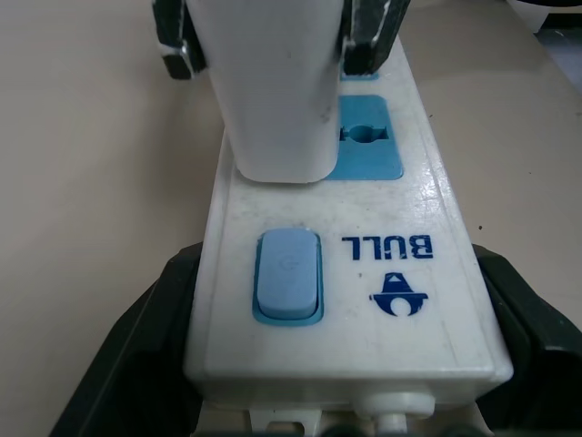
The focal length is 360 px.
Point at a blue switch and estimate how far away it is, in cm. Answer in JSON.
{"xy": [288, 276], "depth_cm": 6.8}
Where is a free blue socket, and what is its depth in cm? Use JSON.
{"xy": [366, 139], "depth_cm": 9.8}
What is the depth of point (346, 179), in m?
0.085
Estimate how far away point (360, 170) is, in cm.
8.7
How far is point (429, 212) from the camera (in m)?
0.079
